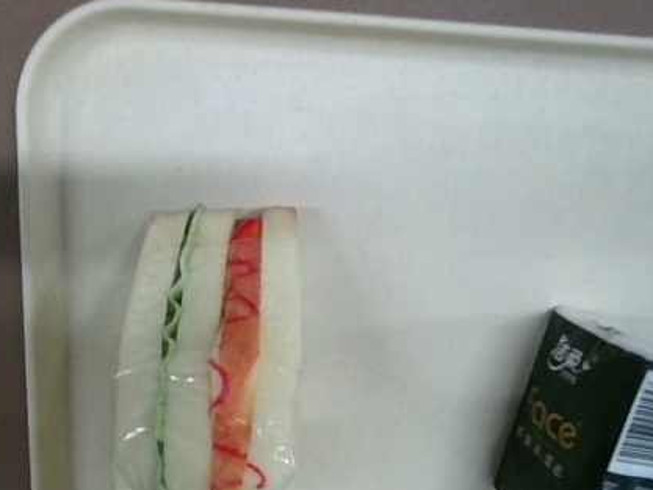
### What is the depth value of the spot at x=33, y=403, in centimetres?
Roughly 19.6 cm from the viewpoint.

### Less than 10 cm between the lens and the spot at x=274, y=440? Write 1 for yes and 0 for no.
0

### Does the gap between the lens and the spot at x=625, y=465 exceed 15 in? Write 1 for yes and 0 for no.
0

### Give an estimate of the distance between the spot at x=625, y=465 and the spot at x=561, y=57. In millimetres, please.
Approximately 130 mm.

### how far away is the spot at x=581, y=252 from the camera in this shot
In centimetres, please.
Roughly 22.6 cm from the viewpoint.

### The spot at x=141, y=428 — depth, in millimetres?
135 mm from the camera.

